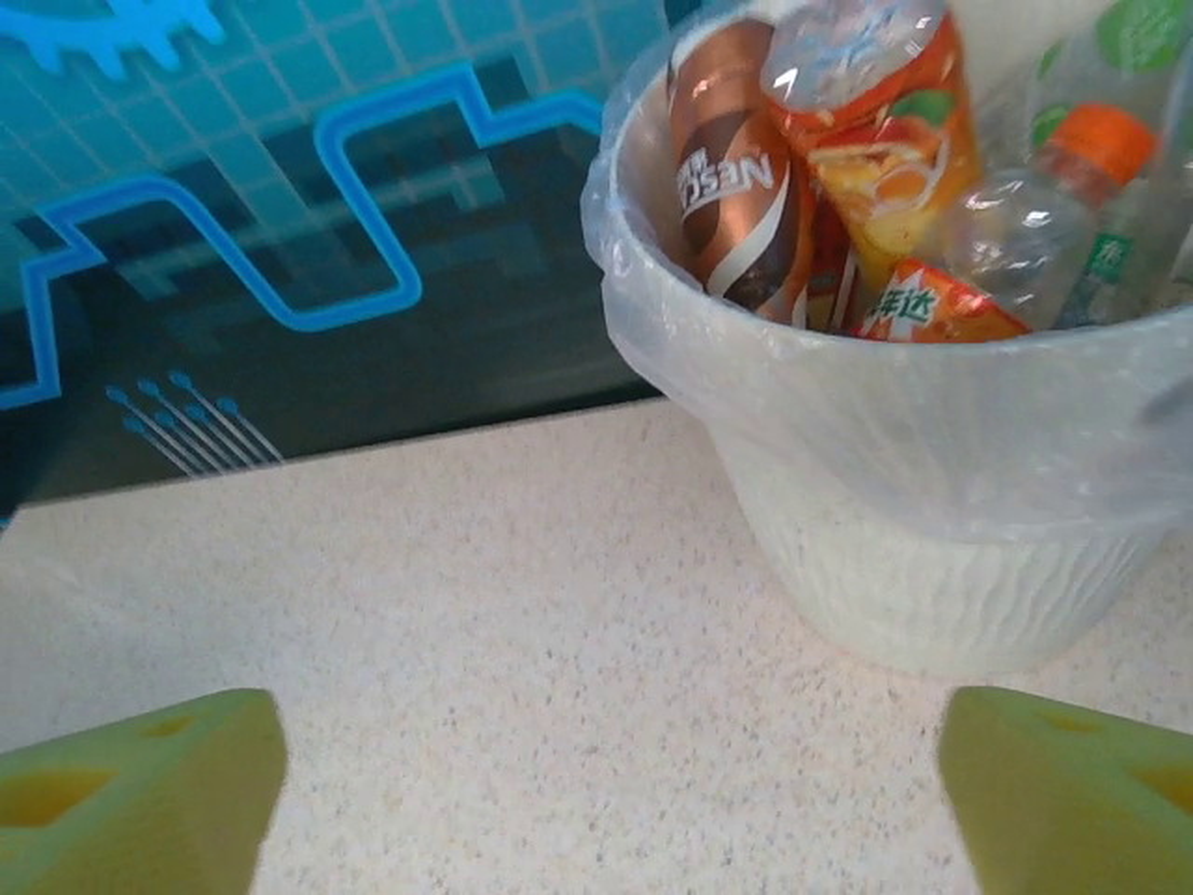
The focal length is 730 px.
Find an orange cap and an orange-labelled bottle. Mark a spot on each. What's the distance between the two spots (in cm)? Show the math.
Orange cap: pixel (1106, 142), depth: about 23.9 cm
Orange-labelled bottle: pixel (873, 131), depth: about 24.4 cm
Offset in the image plane: about 7.6 cm
Depth offset = 24.4 - 23.9 = 0.5 cm
Distance = sqrt(offset in the image plane^2 + depth offset^2) = sqrt(7.6^2 + 0.5^2) = 7.6 cm
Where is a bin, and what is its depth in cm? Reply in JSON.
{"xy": [932, 485], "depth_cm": 23.0}
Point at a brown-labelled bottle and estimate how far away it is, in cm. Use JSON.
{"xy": [731, 172], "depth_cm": 28.4}
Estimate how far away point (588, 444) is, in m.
0.610
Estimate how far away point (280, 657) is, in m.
0.578
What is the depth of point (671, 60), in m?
0.312
